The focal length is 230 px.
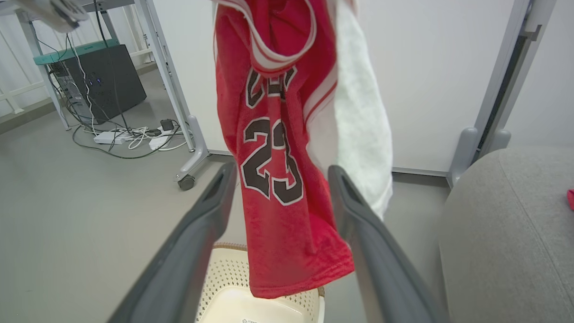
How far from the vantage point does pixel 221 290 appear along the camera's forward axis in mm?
556

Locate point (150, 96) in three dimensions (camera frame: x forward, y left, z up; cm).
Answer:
(215.4, 129.8, 62.0)

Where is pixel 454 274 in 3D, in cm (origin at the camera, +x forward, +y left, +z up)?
(38.4, -28.4, -19.2)

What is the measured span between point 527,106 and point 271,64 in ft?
2.485

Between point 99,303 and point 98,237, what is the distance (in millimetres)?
265

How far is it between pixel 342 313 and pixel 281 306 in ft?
0.447

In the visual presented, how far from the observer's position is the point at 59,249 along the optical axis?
28.55 inches

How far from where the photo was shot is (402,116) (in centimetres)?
67.9

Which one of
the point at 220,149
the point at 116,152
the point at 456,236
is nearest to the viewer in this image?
the point at 456,236

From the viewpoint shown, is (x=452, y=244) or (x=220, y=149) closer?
(x=452, y=244)

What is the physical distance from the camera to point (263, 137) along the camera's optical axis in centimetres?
16.9

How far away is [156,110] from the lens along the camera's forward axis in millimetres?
1818

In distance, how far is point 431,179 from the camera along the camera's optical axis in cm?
82.3

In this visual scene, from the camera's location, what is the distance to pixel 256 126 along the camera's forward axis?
16.7 centimetres

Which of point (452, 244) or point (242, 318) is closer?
point (452, 244)

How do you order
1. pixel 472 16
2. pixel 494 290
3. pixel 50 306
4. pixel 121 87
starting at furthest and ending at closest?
pixel 121 87 > pixel 50 306 > pixel 472 16 > pixel 494 290

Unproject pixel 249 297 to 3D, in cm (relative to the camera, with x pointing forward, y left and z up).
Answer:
(54.3, 9.0, -32.2)

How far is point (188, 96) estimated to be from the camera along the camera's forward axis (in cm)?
87.9

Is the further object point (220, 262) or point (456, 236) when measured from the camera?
point (220, 262)

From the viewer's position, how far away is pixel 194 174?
3.301ft

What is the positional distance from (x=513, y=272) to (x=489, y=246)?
0.054 metres

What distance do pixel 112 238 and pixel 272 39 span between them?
0.906 metres

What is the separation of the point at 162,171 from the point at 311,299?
2.957 ft
